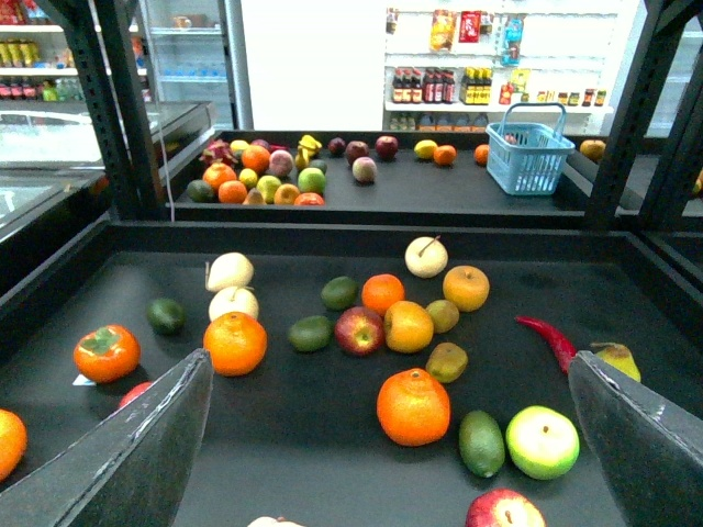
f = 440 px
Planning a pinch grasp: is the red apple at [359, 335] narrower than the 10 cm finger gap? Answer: yes
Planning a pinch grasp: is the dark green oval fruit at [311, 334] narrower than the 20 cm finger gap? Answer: yes
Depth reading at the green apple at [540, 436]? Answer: Roughly 52.0 cm.
